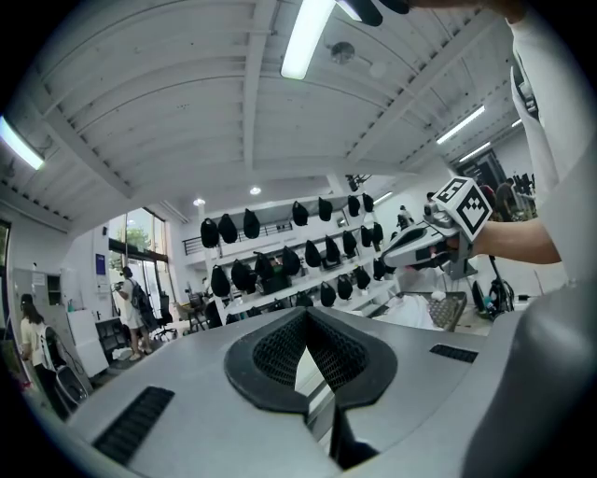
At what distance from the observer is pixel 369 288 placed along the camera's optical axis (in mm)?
1605

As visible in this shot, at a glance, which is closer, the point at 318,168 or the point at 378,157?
the point at 318,168

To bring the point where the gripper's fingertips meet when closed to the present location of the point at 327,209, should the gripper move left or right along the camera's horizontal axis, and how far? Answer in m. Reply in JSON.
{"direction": "right", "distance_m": 0.258}

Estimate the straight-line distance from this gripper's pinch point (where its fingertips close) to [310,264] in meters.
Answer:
1.223

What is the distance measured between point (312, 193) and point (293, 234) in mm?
2058

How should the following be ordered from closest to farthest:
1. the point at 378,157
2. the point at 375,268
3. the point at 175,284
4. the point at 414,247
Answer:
the point at 414,247
the point at 375,268
the point at 378,157
the point at 175,284

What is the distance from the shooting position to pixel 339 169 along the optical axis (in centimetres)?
246.4

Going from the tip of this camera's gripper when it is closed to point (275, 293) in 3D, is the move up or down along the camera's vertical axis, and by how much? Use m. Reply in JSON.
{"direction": "down", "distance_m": 0.436}

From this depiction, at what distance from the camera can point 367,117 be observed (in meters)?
1.627

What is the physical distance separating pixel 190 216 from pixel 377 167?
7.993 meters

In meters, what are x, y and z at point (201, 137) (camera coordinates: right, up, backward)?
(-1.192, 1.194, -1.248)

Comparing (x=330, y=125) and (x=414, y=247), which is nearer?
(x=414, y=247)

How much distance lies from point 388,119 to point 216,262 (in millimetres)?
2821

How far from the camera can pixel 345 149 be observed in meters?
2.345

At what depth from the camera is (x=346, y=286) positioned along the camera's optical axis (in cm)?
132.1

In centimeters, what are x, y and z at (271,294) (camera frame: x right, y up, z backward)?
(-27.5, -50.1, -119.7)

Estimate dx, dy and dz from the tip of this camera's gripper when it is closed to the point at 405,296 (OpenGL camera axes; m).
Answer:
(0.647, -0.317, -0.641)

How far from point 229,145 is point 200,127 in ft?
1.467

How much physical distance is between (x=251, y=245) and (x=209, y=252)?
5.133m

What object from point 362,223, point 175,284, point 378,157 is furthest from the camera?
point 175,284

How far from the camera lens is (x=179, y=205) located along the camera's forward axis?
492.4 centimetres

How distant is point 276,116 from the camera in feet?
4.470

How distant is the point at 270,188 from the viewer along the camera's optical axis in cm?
570.1

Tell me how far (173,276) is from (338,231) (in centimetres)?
647.8

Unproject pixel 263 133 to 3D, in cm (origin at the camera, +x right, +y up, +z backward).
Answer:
(-51.3, 136.7, -156.4)

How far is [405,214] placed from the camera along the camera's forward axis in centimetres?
373.8

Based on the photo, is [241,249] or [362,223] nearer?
[362,223]
